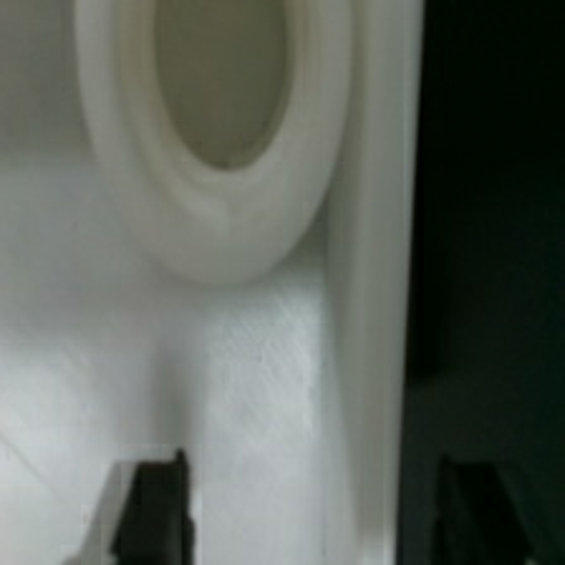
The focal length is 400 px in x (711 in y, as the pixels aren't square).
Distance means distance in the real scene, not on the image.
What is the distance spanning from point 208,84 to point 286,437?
5.1 centimetres

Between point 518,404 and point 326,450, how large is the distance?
0.169 feet

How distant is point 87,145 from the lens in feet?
0.264

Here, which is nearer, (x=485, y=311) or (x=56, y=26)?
(x=56, y=26)

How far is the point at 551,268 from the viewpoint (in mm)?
99

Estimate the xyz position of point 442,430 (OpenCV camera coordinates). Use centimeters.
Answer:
(4.1, 2.2, 10.5)

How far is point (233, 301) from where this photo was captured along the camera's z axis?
0.090 meters

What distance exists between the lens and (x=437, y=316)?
0.098 meters

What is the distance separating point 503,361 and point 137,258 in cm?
9.0

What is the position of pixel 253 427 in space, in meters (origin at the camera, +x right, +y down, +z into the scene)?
(-0.008, 0.021, 0.098)

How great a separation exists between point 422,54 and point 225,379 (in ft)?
0.197

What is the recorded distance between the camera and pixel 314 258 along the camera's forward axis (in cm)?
9.0

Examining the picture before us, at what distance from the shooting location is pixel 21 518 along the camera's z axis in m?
0.096

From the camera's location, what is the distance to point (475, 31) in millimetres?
85

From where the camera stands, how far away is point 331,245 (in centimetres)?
9.0

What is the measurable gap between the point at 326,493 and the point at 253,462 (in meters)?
0.020

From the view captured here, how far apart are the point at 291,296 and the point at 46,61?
0.183 ft

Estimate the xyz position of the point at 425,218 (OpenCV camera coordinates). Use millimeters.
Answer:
(32, -8, 93)

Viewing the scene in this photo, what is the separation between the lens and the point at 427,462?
10.6 cm
